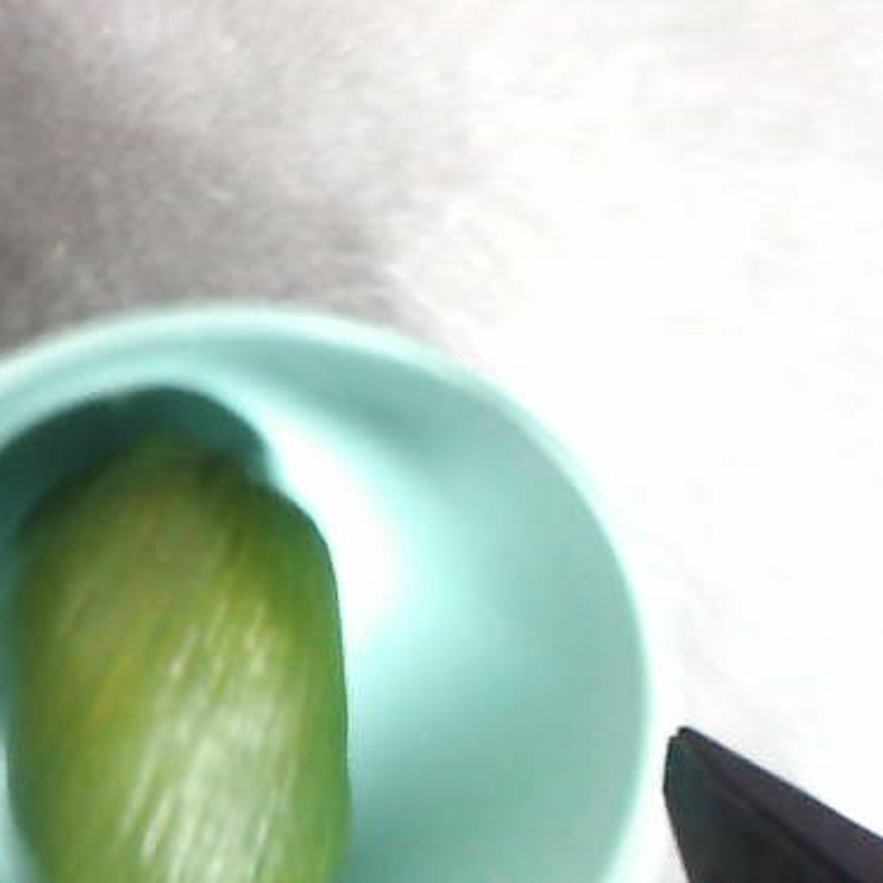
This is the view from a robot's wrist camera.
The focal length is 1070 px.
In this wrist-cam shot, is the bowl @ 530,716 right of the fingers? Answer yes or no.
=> Yes
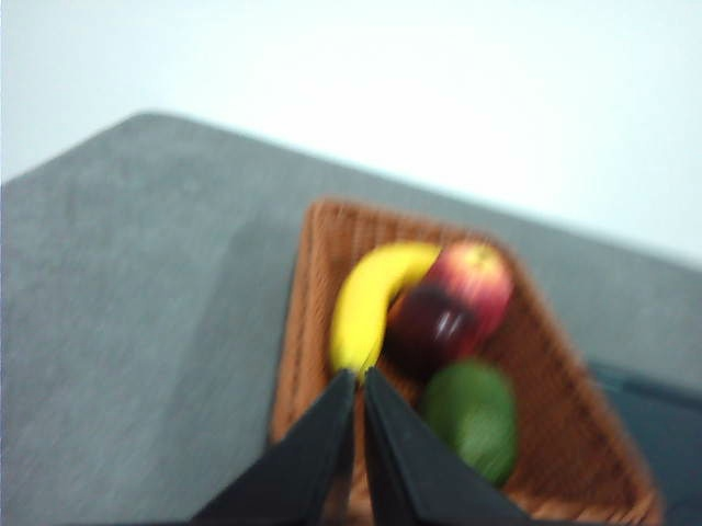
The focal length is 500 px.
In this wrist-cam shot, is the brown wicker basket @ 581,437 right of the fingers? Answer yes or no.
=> Yes
